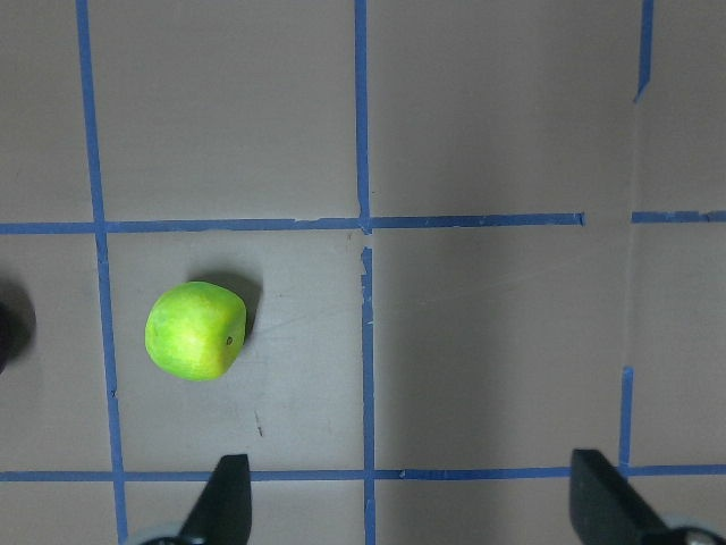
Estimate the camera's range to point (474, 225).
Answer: That's 468 millimetres.
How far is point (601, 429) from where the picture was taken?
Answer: That's 491 millimetres.
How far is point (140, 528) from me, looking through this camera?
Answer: 510 millimetres from the camera.
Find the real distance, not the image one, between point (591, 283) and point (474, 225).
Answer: Estimated: 118 millimetres.
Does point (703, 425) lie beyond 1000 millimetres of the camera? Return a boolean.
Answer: false
